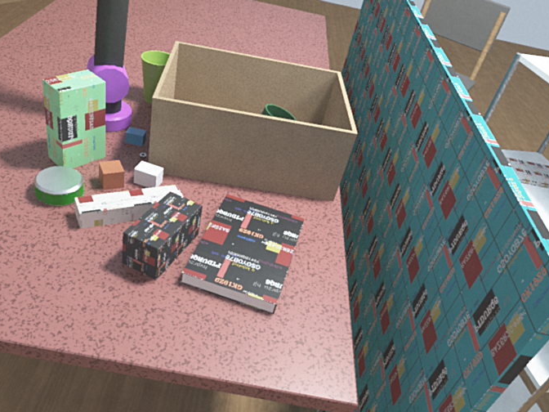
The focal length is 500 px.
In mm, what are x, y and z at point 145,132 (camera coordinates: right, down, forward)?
(-287, -162, 1103)

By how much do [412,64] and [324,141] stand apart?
42.3 centimetres

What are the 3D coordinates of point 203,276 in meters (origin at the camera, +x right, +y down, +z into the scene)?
(-0.114, 0.114, 0.808)

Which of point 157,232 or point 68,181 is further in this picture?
point 68,181

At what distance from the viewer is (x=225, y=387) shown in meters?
0.707

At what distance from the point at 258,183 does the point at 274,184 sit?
33mm

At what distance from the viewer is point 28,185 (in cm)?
92.6

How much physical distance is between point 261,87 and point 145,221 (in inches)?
22.01

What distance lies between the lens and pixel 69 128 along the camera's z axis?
0.936 m

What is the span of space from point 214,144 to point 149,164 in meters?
0.135

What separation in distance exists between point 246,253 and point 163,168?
29.0 centimetres

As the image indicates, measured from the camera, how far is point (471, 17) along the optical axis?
263.9 centimetres

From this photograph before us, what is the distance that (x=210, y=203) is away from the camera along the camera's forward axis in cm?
99.9

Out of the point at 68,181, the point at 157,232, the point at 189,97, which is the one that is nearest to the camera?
the point at 157,232

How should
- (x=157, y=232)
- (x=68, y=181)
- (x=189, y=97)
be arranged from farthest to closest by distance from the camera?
(x=189, y=97), (x=68, y=181), (x=157, y=232)

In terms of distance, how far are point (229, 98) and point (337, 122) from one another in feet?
0.963

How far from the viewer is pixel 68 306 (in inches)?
29.04

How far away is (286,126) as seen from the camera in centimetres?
97.7

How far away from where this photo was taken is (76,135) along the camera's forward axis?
3.139 ft

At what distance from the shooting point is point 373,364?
1.102m

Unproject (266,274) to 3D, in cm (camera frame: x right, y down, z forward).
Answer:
(-1.3, 11.4, 84.2)

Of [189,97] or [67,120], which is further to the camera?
[189,97]

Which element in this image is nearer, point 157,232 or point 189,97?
point 157,232
